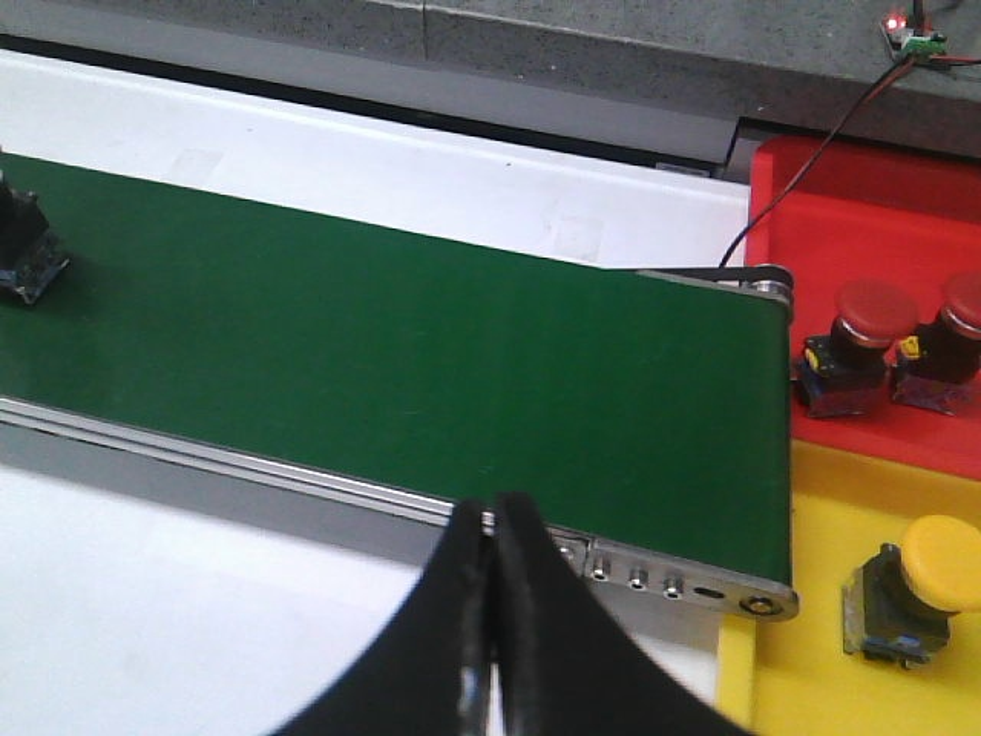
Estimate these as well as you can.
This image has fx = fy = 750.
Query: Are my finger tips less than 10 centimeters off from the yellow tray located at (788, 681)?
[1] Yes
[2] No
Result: 2
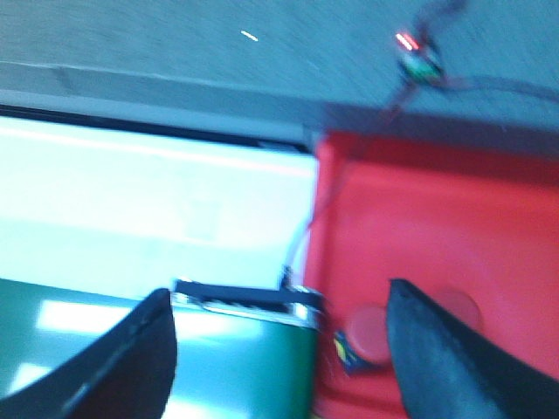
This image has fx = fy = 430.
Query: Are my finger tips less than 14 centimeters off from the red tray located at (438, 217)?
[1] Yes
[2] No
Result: 2
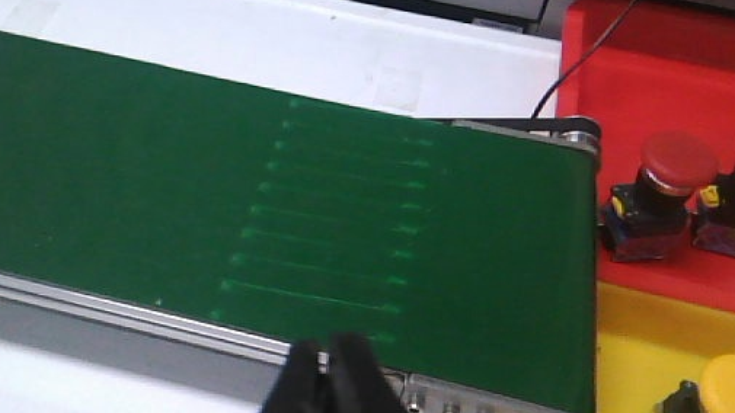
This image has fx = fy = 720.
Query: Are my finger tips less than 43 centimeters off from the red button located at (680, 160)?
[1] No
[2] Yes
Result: 2
